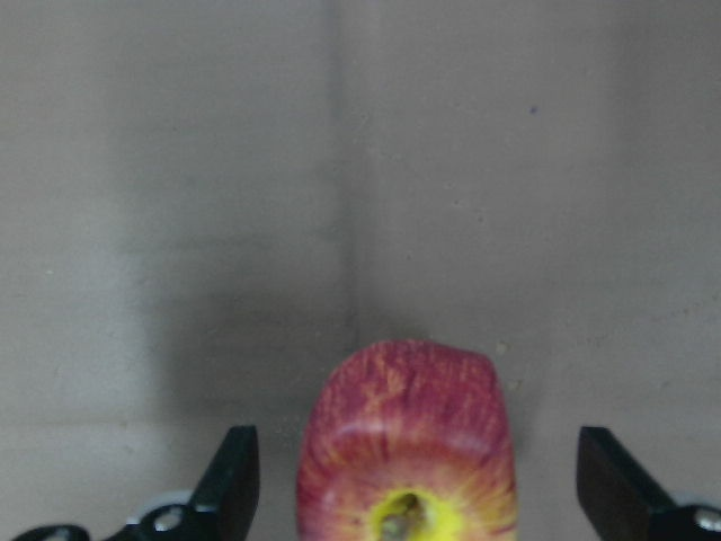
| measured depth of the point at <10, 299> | 0.19 m |
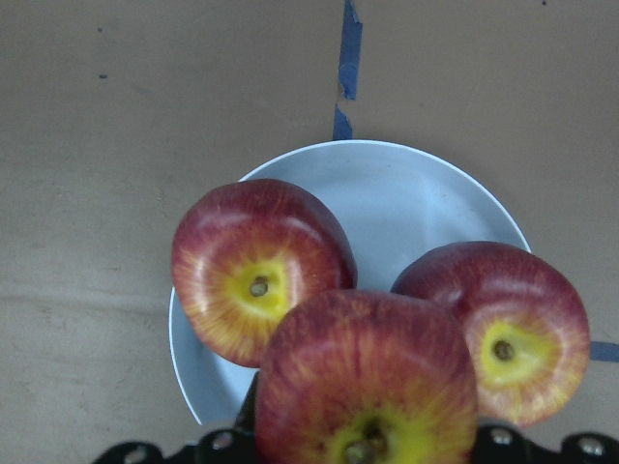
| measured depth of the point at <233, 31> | 0.23 m |
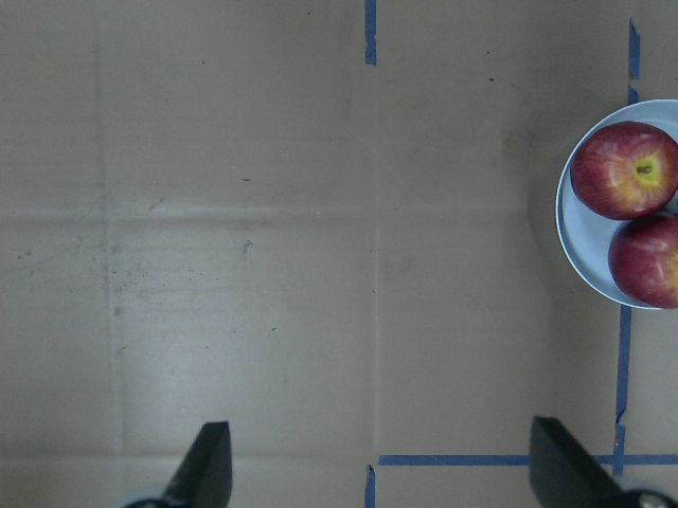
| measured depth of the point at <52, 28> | 0.44 m |
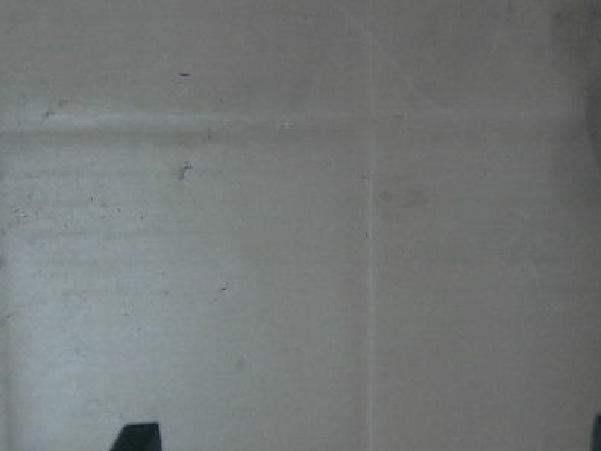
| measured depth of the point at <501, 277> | 0.46 m |
